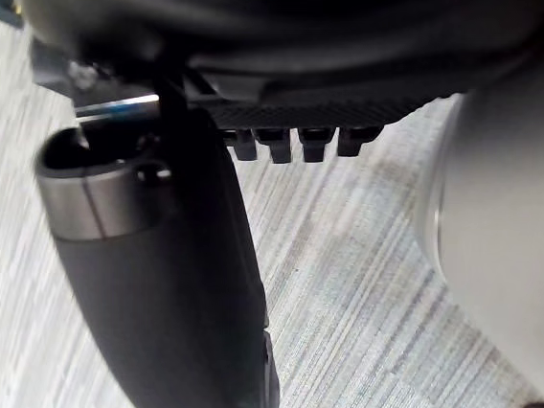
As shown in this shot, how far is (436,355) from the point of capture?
0.50 m

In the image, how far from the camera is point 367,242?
0.58m

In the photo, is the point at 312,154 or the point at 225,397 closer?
the point at 225,397

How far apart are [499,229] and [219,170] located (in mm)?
85

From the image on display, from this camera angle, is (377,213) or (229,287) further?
(377,213)

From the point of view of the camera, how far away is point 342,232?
611mm

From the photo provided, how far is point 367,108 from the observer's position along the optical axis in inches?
2.57

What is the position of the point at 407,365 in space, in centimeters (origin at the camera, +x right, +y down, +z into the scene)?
(24.7, 29.4, 51.9)

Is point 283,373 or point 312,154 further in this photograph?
point 283,373

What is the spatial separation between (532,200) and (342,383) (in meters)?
0.62

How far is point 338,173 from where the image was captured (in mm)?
629

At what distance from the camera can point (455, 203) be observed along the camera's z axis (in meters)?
0.10

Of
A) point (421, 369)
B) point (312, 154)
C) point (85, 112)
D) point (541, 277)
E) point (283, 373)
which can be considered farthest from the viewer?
point (283, 373)

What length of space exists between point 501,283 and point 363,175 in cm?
53.2

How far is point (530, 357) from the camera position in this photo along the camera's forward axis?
0.283 ft

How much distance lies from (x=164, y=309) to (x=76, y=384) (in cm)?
134.5

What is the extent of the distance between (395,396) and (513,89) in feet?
2.01

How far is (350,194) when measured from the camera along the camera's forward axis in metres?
0.61

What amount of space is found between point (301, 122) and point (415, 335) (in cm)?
57.5

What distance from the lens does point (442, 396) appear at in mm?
487

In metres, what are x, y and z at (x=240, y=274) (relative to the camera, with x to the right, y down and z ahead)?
(-0.007, 0.015, 0.063)

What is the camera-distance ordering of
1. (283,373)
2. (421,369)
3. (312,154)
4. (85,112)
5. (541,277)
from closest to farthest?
1. (85,112)
2. (541,277)
3. (312,154)
4. (421,369)
5. (283,373)

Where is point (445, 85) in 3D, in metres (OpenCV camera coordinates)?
(0.034, -0.023, 0.054)
